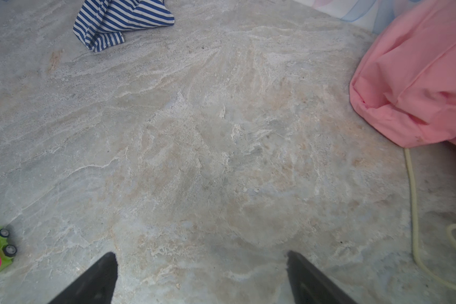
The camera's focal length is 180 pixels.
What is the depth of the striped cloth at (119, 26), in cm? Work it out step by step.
Actual size ~ 15.8 cm
Edges: (74, 26), (163, 26)
Size in the image = 163 - 74 = 89 px
Distance = focal length * actual size / size in the image = 180 * 15.8 / 89 = 32.0 cm
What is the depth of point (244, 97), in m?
0.306
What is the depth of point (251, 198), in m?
0.250
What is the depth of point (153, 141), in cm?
27.5
